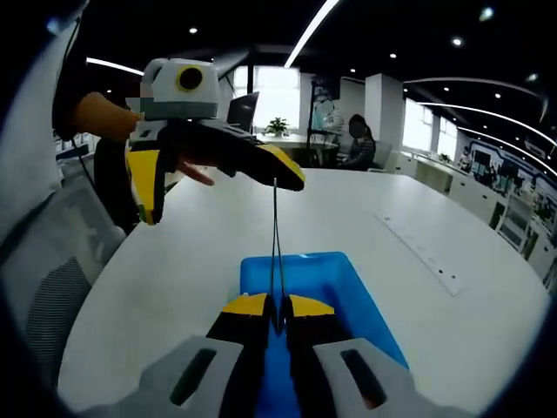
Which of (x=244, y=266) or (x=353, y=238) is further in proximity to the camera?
(x=353, y=238)

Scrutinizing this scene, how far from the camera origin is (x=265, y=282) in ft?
0.668

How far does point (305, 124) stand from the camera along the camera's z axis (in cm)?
411.0

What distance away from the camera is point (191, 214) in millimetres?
388

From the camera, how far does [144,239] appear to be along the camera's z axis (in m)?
0.289

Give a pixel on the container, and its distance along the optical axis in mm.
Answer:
(322, 279), 218 mm

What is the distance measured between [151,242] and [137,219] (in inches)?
24.04

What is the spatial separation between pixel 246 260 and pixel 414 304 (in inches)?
9.23

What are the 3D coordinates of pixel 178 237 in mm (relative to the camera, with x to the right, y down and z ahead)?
(-188, 46, 307)

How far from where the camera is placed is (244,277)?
17.7 centimetres

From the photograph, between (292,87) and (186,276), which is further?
(292,87)

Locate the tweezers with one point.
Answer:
(276, 235)

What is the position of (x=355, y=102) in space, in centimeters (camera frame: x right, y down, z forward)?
(196.0, -283.1, 381.5)

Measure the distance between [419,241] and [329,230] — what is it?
21.1 centimetres

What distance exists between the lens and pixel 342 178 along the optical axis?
707mm

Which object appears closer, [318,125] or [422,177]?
[318,125]

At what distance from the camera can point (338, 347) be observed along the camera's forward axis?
5.4cm

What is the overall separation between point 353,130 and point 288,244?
2074mm

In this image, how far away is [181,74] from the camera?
11.3 centimetres
